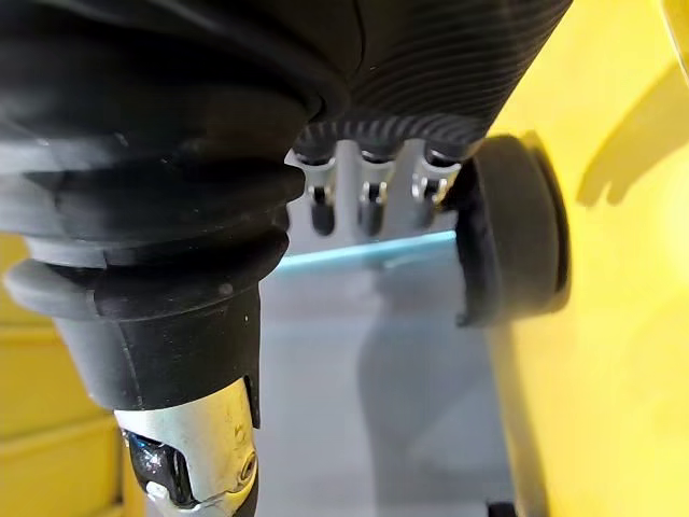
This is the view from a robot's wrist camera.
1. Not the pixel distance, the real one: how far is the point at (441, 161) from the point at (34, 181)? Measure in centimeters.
12.2 cm
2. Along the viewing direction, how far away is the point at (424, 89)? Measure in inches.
3.0 in
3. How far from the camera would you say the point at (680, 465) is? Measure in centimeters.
18.4 cm
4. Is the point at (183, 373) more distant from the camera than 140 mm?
No
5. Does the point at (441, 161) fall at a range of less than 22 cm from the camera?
Yes
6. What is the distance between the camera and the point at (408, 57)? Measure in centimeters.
6.5 cm
